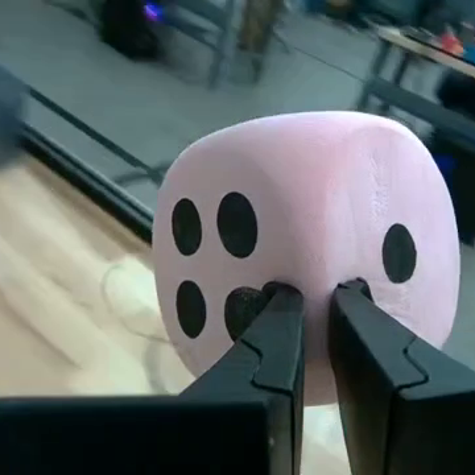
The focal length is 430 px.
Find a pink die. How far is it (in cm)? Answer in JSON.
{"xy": [305, 199], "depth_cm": 10.3}
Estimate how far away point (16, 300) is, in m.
0.322
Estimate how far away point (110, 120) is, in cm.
251.6
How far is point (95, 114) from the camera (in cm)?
252.7
